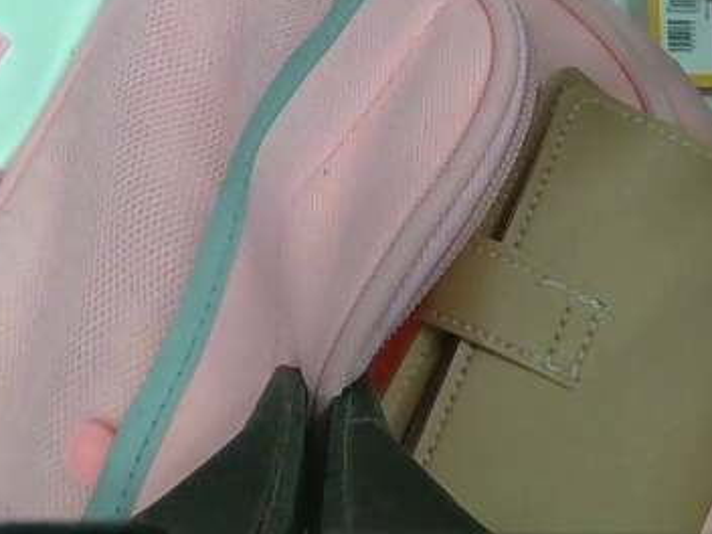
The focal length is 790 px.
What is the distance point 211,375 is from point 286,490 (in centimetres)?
8.0

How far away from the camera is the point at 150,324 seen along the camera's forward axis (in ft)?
0.571

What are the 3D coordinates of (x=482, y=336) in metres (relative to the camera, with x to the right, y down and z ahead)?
(0.026, 0.014, 0.161)

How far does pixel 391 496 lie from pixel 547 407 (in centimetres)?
8.5

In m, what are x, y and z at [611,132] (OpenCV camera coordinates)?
(0.055, -0.029, 0.170)

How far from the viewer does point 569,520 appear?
0.522 ft

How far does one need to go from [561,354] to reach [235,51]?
99 millimetres

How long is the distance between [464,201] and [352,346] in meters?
0.033

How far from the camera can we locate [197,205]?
17.7 cm

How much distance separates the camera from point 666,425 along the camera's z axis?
0.166 m

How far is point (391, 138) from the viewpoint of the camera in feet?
0.488

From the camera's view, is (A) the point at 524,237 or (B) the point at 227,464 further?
(A) the point at 524,237

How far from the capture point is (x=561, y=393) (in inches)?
6.43

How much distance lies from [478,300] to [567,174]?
1.31 inches

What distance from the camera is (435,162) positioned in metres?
0.141

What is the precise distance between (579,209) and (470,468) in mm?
59

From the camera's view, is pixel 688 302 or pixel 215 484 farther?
pixel 688 302

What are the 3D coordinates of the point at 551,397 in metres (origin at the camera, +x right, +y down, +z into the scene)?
(0.040, 0.027, 0.163)

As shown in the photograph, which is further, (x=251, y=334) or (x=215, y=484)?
(x=251, y=334)

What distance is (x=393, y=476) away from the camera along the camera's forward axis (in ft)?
0.301

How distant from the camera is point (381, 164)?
14.7 cm
